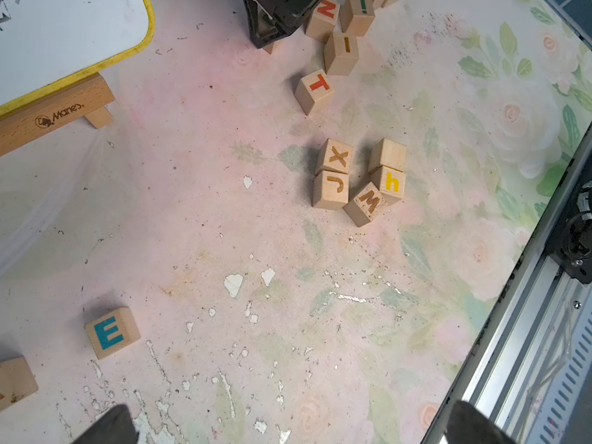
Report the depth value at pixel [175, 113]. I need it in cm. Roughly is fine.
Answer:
33 centimetres
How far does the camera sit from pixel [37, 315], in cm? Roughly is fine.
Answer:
27 centimetres
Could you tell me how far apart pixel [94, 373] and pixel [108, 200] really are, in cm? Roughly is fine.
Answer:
14 centimetres
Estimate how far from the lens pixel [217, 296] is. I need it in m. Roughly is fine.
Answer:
0.31 metres
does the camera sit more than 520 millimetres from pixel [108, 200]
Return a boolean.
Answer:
False
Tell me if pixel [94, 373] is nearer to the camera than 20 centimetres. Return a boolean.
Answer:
False
